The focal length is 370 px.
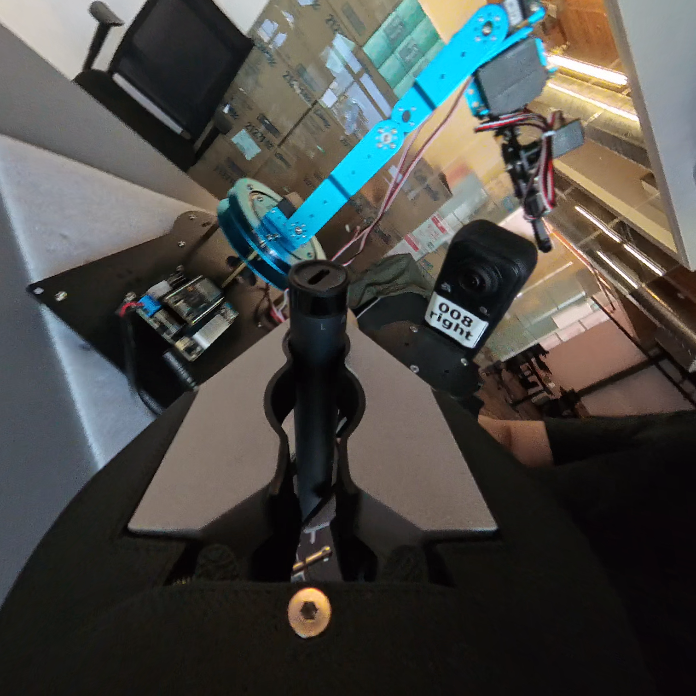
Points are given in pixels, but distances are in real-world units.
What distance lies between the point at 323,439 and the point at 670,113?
341.3 centimetres

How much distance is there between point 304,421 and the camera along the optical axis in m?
0.13

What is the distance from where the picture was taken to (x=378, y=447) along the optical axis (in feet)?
0.26

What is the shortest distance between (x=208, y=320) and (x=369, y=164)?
18.2 cm

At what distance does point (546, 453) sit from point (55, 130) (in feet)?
1.86

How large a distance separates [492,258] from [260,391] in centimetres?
16.1

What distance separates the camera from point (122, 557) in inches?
2.25

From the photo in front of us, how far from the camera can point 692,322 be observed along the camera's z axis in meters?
5.20

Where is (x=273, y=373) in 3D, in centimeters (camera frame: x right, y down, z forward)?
(-2.1, 0.7, 10.1)

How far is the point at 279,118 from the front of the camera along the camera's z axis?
222.9 cm

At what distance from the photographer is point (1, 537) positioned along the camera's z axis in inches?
5.69

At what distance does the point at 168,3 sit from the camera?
166.4 centimetres

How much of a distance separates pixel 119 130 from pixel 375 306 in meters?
1.48

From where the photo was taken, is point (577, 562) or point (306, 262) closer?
point (577, 562)

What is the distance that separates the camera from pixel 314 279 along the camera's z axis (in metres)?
0.10

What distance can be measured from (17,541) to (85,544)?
5.64 inches

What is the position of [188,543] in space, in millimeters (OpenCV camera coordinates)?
(-27, 33, 60)

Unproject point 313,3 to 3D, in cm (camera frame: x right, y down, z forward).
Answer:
(-18.6, -173.4, 189.1)

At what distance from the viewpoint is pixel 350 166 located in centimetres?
31.2

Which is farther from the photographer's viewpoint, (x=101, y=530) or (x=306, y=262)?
(x=306, y=262)
